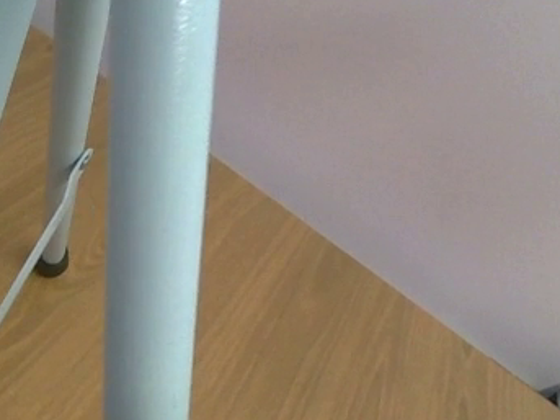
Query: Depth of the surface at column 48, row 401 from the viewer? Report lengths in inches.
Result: 11.9 inches.
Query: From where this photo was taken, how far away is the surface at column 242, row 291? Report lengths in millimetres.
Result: 448 millimetres, roughly.
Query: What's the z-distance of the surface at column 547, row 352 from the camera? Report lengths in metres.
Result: It's about 0.618 metres away.
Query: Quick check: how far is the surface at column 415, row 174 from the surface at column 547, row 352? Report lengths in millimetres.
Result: About 216 millimetres, straight-line.
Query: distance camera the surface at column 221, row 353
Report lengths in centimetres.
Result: 39.2 centimetres from the camera.
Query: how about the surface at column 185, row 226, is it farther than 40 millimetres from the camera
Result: Yes.
